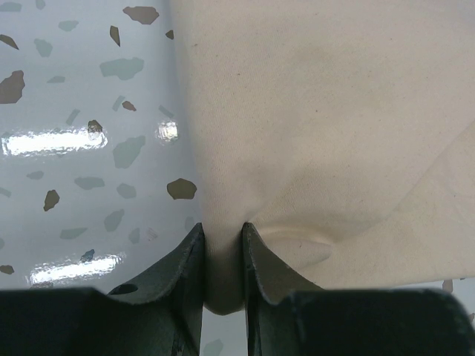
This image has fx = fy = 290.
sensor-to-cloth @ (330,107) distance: 6.9 in
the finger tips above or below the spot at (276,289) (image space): Above
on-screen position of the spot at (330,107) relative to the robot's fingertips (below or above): Above
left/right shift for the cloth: Right by 2.5 in
